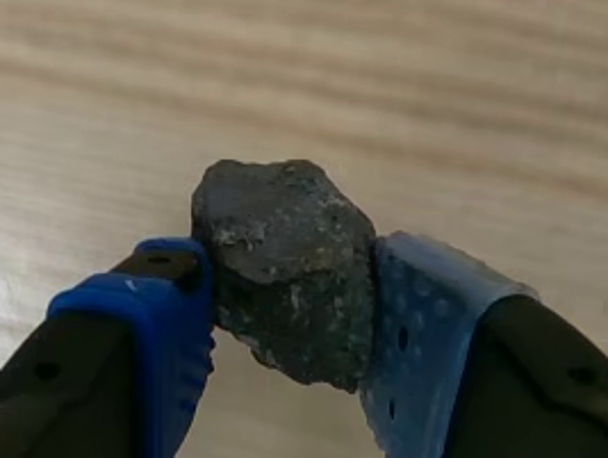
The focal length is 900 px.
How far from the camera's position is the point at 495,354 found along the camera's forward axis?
0.345ft

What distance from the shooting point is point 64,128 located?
0.140 metres

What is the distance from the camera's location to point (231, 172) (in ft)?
0.413

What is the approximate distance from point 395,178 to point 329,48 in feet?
0.067

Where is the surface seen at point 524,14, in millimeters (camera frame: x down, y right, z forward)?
(-28, 28, 121)

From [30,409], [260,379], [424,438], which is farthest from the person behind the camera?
[260,379]

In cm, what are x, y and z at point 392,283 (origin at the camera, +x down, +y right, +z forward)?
(0.8, 1.2, 12.4)

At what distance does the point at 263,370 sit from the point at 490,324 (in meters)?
0.044

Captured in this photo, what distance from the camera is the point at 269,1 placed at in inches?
5.06

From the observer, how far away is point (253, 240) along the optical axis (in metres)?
0.122

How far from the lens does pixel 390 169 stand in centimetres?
12.9

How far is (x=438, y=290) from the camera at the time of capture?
114mm

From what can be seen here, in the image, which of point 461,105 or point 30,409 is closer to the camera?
point 30,409

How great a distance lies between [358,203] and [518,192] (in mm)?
22

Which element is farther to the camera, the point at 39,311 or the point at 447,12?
the point at 39,311

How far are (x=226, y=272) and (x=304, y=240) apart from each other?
12 millimetres

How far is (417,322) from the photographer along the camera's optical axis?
11.8 centimetres

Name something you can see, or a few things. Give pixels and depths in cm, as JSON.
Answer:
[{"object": "dark grey rock", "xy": [288, 267], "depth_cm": 12.1}]
